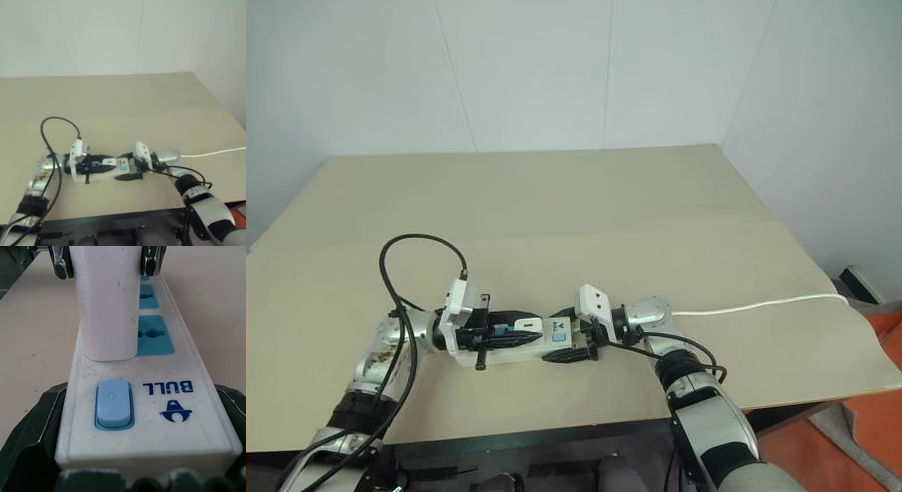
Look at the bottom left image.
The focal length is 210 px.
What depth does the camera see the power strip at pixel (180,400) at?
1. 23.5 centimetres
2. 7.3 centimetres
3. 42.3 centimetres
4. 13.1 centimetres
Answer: 2.
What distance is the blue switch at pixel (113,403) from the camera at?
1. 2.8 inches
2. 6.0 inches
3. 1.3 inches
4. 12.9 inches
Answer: 1.
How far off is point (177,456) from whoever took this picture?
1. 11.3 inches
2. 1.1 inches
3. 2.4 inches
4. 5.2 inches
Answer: 3.
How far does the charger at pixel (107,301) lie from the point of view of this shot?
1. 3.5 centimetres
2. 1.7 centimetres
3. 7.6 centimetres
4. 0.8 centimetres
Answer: 3.
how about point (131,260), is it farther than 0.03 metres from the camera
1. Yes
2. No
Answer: 1.
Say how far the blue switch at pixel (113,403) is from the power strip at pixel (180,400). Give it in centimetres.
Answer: 2.4 centimetres
